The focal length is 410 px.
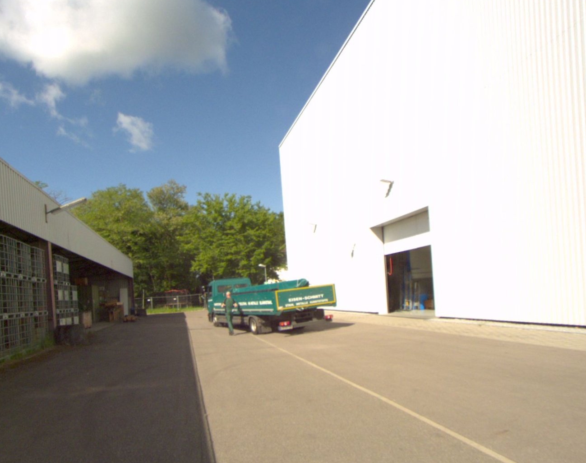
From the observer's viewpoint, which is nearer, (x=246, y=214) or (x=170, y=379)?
(x=170, y=379)

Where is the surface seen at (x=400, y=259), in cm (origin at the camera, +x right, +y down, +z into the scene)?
(579, 175, 2484)

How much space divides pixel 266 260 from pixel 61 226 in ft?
120

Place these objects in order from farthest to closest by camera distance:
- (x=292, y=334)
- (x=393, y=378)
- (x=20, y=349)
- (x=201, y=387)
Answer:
1. (x=292, y=334)
2. (x=20, y=349)
3. (x=393, y=378)
4. (x=201, y=387)

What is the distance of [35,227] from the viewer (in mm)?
12782

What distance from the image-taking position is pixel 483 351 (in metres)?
9.76

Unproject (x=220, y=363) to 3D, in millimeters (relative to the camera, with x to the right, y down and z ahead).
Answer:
(-1865, 3282, 9779)

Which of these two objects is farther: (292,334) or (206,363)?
(292,334)

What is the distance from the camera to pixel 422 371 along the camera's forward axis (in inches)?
321

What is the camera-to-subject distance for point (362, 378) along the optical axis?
7809 mm

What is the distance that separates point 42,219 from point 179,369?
28.0 ft

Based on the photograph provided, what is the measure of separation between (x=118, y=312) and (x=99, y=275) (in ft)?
28.5

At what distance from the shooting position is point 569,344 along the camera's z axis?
389 inches

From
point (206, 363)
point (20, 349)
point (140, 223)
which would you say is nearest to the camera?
point (206, 363)

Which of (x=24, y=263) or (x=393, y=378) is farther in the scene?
(x=24, y=263)

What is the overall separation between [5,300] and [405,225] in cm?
1635

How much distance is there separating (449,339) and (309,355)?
3.95 meters

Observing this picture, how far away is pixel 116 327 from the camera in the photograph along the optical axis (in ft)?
77.4

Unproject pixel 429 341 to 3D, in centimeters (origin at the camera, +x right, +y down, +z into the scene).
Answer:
(364, 309, 1178)

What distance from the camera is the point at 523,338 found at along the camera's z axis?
1125 centimetres

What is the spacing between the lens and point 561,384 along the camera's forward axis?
21.8ft

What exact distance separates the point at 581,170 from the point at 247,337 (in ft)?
37.8

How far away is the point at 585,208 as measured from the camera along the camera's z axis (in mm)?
11122
